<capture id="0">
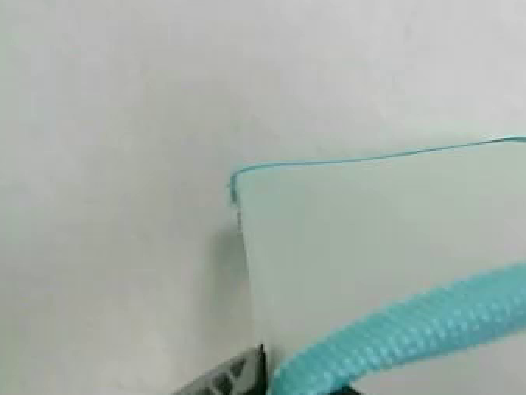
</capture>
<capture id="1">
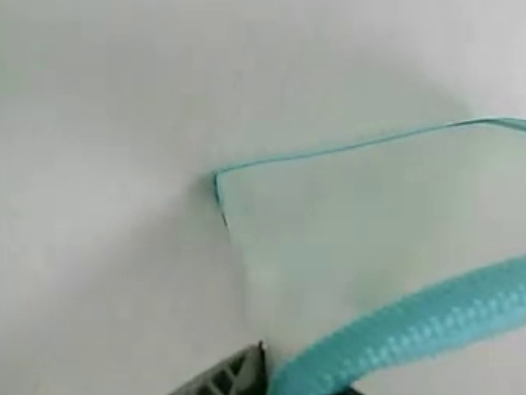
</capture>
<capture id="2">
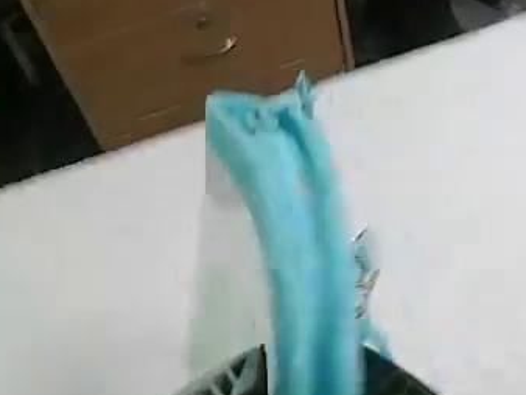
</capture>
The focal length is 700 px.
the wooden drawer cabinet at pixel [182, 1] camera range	1.273 metres.
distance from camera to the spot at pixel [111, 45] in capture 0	0.351 metres.
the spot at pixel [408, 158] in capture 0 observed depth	0.283 metres.
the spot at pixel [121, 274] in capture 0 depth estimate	0.330 metres.
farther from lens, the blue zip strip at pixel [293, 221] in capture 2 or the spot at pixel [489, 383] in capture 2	The spot at pixel [489, 383] in capture 2.
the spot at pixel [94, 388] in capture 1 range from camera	0.283 metres.
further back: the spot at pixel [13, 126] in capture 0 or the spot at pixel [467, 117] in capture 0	The spot at pixel [13, 126] in capture 0.
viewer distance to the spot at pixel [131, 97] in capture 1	0.296 metres.
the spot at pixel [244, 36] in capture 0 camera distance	0.333 metres.
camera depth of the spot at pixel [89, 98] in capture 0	0.349 metres.
